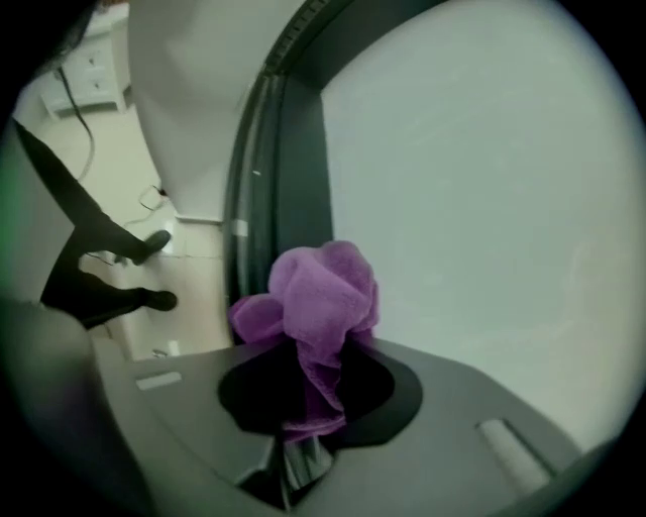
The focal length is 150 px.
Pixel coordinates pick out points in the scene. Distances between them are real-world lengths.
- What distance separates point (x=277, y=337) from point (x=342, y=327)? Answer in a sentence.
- The straight-line distance between point (x=277, y=337) and point (x=342, y=327) is 40 mm.
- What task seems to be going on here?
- The gripper seems to be handling a soft cloth, perhaps to wipe the pale surface beside it.
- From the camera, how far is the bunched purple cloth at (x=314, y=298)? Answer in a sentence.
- The depth of the bunched purple cloth at (x=314, y=298) is 84 mm.
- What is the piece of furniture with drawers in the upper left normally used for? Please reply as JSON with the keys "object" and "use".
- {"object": "chest of drawers", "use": "storing things such as clothes or household items"}
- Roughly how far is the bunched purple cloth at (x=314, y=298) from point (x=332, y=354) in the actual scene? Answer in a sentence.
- The 3D distance between the bunched purple cloth at (x=314, y=298) and point (x=332, y=354) comes to 36 mm.
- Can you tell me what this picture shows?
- A wide, round-edged view from a gripper shows a bunched purple cloth in front of a large pale surface with a dark border, with a person's dark-clad legs and a white drawer unit on a light floor to the left.
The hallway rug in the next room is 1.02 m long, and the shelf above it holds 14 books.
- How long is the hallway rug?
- 1.02 m long
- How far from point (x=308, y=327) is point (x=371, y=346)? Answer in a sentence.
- Between point (x=371, y=346) and point (x=308, y=327), the distance is 36 mm.
